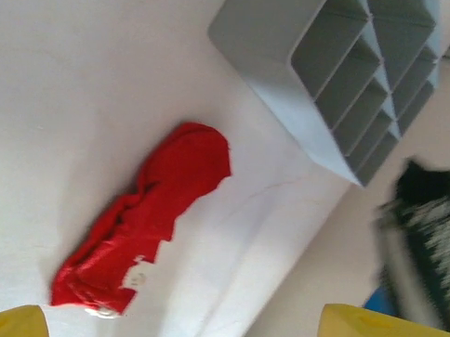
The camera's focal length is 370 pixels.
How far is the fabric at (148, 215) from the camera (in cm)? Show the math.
True span ≈ 19.6 cm
Opposite edges: (80, 305), (215, 130)
Apparent span = √((215 − 80)² + (305 − 130)²) = 221 px
Depth = focal length × true span / apparent span = 370 × 19.6 / 221 = 32.8 cm
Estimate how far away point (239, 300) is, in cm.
59.6
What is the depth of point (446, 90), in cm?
67.0
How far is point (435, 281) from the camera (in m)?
0.169
